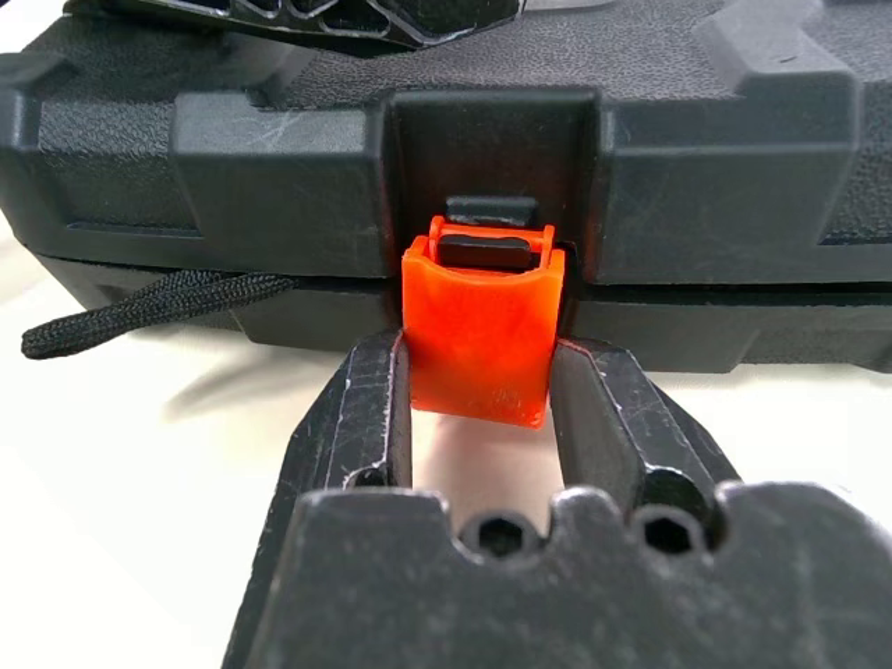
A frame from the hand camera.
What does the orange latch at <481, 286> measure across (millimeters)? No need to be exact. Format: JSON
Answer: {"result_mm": 26}
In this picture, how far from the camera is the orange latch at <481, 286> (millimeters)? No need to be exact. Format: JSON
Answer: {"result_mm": 90}
